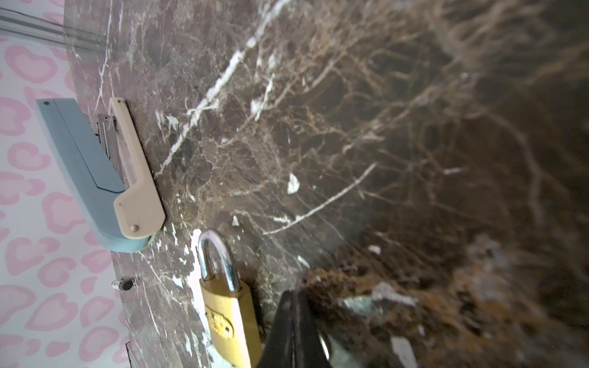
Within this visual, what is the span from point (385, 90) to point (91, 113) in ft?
1.67

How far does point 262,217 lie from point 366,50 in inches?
3.11

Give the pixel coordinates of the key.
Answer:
(324, 346)

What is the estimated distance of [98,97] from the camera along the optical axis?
1.034 ft

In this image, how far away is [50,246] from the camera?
0.47 metres

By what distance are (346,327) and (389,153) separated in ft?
0.22

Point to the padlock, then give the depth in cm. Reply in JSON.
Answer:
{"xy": [229, 316], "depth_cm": 11.1}

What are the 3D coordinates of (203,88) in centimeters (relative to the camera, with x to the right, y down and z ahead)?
(-5.4, -5.4, 12.3)

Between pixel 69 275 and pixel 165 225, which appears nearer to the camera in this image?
pixel 165 225

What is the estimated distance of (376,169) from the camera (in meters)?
0.07

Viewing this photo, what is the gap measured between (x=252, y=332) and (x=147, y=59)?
0.21 metres

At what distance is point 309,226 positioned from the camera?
0.286 feet

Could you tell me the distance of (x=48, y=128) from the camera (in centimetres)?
17.4

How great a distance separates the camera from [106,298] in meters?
0.53

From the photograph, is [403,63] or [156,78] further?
[156,78]

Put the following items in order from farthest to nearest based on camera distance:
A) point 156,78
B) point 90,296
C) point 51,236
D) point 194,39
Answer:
1. point 90,296
2. point 51,236
3. point 156,78
4. point 194,39

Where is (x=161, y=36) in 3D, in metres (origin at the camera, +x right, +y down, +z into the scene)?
(-0.095, -0.100, 0.149)

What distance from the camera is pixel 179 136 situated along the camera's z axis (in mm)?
154

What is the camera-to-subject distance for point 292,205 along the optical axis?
91 millimetres
